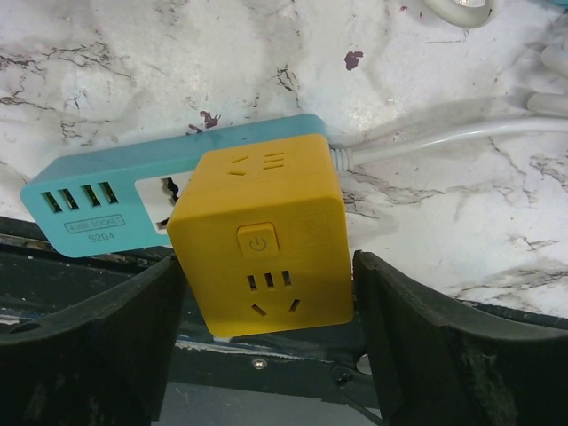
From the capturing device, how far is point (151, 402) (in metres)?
0.11

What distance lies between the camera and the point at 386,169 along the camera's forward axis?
7.97 inches

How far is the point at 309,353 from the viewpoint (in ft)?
0.97

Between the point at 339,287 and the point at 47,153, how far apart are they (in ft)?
0.59

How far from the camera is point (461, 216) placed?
0.22m

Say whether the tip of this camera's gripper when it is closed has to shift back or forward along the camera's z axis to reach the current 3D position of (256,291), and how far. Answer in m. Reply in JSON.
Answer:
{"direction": "back", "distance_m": 0.021}

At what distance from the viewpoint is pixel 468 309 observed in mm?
85

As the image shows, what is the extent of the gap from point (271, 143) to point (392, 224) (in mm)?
110

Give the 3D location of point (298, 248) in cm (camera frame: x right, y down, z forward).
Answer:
(0.4, 1.1, 11.9)

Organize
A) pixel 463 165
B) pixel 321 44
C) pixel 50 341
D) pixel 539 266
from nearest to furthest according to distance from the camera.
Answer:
1. pixel 50 341
2. pixel 321 44
3. pixel 463 165
4. pixel 539 266

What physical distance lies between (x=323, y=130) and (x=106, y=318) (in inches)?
5.25

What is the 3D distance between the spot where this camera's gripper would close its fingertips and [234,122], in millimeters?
81

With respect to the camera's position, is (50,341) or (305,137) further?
(305,137)

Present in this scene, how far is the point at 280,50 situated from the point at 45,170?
13.7 cm

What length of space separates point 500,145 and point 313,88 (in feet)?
0.37

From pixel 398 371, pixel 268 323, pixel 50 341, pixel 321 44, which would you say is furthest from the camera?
pixel 321 44

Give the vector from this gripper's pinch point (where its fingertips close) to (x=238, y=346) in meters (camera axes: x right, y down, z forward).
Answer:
(-0.035, 0.090, 0.141)

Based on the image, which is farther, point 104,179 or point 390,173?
point 390,173

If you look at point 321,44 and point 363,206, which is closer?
point 321,44

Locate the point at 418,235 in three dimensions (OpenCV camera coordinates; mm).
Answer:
(87, 13, 229)

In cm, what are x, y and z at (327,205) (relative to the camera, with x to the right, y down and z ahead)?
(1.3, -0.3, 11.1)

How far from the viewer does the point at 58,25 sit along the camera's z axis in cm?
15.9

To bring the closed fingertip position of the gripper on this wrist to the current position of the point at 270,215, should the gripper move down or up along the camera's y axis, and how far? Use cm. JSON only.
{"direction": "up", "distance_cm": 2.0}

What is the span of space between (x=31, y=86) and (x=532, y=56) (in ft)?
0.82

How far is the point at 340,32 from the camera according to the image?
0.532 ft

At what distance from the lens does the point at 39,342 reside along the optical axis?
0.06 metres

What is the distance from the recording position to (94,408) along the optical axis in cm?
7.6
